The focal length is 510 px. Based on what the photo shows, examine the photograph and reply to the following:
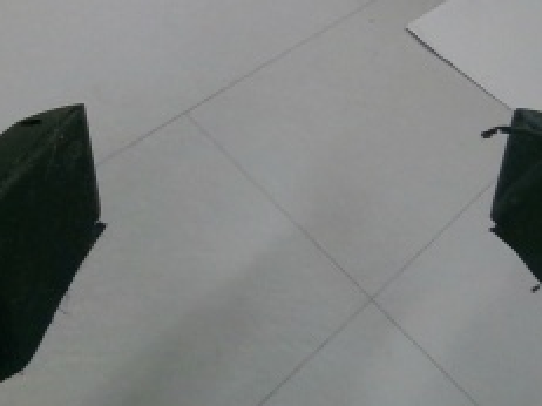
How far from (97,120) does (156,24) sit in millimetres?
54

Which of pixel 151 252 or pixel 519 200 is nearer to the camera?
pixel 519 200

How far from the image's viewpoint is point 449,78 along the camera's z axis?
0.674 ft

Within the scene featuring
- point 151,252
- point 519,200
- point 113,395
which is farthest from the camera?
point 151,252

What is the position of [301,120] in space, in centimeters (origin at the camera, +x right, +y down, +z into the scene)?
(1.1, -3.1, 18.8)

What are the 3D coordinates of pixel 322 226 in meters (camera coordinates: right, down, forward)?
(0.017, 0.008, 0.167)

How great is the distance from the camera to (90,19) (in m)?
0.206

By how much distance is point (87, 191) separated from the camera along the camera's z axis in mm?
99

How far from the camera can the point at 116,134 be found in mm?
178

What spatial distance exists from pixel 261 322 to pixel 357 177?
62 millimetres

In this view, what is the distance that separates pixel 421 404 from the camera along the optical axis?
0.463ft

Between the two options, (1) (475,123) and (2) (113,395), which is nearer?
(2) (113,395)

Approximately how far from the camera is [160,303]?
0.149 m

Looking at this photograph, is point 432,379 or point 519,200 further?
point 432,379

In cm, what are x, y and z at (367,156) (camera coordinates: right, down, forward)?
(3.4, -1.7, 18.3)

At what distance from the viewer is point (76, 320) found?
145 mm

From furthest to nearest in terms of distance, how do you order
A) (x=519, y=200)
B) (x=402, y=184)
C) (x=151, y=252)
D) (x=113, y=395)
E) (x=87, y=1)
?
(x=87, y=1)
(x=402, y=184)
(x=151, y=252)
(x=113, y=395)
(x=519, y=200)

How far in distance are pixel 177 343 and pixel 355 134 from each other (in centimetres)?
9.7

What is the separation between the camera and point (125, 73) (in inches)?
7.59

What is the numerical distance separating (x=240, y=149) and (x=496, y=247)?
0.092 m

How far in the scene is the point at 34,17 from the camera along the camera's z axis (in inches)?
8.03

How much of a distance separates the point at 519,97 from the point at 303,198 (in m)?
0.102

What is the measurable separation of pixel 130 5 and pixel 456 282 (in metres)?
0.168
